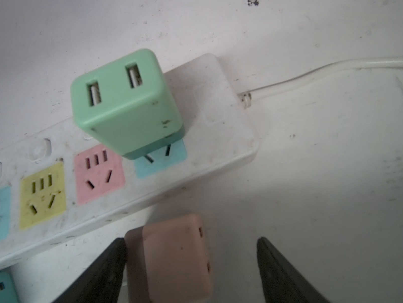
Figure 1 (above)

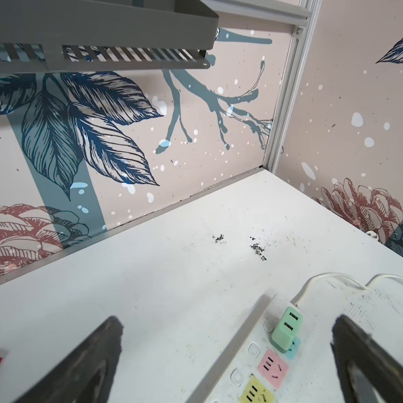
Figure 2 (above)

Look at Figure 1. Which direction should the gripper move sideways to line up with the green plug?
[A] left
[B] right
A
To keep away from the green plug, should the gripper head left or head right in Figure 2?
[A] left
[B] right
A
